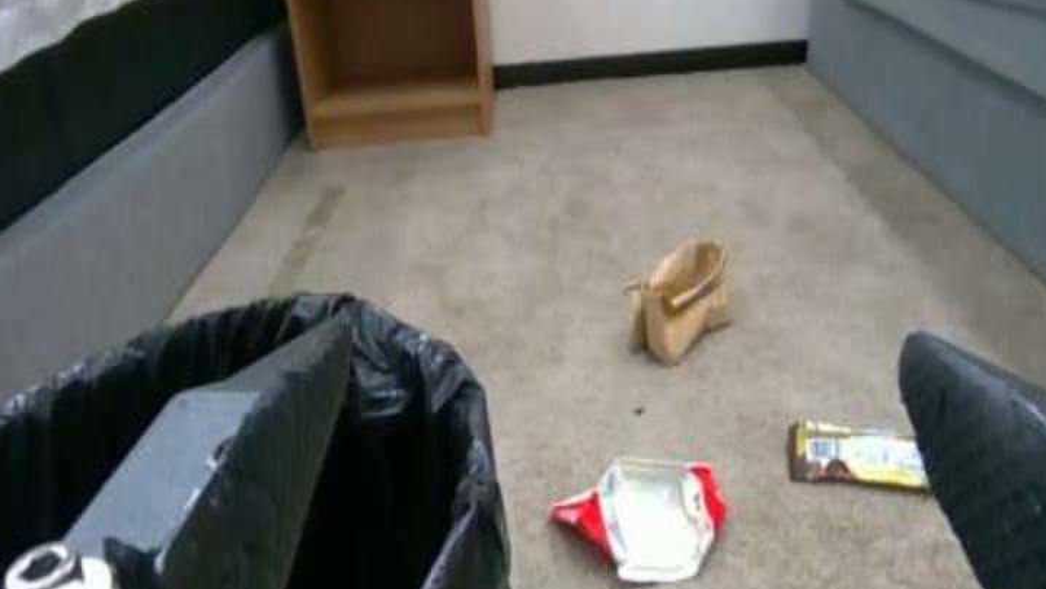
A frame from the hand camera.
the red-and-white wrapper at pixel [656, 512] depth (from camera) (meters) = 0.633
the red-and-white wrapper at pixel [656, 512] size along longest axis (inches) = 6.2
